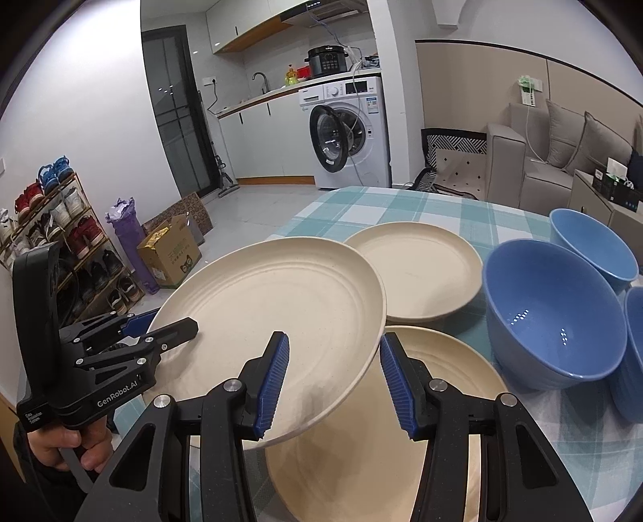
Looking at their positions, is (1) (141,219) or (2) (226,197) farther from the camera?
(2) (226,197)

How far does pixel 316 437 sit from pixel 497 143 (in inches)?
50.79

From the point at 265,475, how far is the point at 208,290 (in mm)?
180

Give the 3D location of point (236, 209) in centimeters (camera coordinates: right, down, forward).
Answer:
(-82.9, -58.9, 194.1)

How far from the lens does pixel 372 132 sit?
1368mm

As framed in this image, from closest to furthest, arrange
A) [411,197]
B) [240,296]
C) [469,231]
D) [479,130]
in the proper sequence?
[240,296] < [469,231] < [411,197] < [479,130]

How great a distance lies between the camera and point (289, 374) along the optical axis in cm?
14.7

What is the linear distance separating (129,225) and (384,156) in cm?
158.9

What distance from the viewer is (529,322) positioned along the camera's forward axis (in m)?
0.197

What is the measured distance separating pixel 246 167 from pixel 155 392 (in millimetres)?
2617

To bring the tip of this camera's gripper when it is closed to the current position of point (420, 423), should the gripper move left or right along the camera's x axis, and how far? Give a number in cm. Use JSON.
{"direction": "right", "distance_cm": 2.6}

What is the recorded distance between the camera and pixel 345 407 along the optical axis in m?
0.190

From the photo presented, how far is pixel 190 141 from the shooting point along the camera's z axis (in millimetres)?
1897

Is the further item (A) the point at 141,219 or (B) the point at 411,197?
(A) the point at 141,219

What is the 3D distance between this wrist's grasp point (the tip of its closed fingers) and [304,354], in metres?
0.036

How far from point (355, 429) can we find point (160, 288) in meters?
1.467

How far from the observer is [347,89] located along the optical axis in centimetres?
122.3

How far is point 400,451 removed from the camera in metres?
0.152

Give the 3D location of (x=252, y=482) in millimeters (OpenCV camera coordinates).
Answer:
(-69, 174, 146)

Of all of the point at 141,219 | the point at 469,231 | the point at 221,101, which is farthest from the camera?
the point at 221,101

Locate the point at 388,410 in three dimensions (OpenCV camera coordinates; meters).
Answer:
(0.046, 0.112, 0.182)

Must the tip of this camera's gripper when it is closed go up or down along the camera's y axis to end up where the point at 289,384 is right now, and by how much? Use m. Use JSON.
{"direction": "down", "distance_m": 0.030}

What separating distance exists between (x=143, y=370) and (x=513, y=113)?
2040 mm

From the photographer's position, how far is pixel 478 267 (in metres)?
0.268

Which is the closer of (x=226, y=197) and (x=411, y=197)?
(x=411, y=197)

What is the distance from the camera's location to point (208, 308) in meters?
0.206

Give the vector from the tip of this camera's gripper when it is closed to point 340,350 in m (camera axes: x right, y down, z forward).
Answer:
(0.004, 0.009, 0.019)
